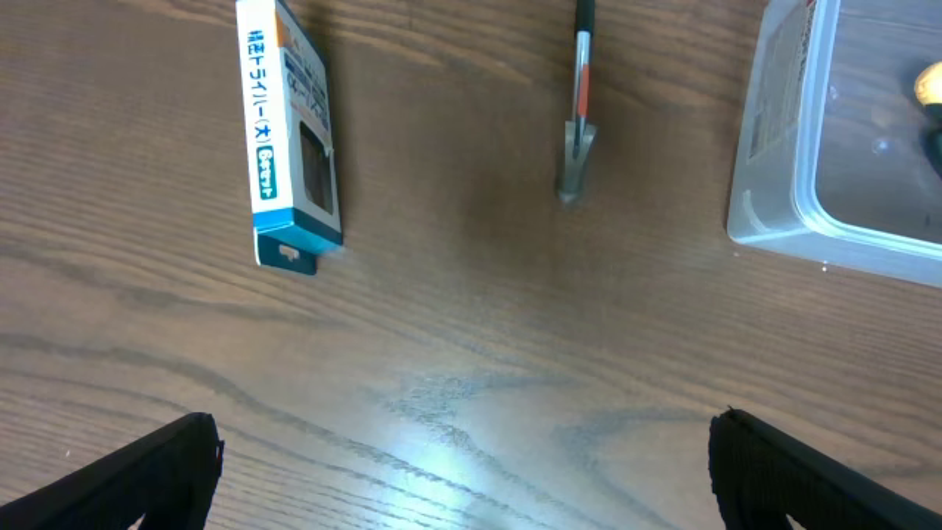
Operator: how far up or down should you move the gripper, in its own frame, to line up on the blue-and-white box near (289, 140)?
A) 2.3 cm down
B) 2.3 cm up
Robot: B
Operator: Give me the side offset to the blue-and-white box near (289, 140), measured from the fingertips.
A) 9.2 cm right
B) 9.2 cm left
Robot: B
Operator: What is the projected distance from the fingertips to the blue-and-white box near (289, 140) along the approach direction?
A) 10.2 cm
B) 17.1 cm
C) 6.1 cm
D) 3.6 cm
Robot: B
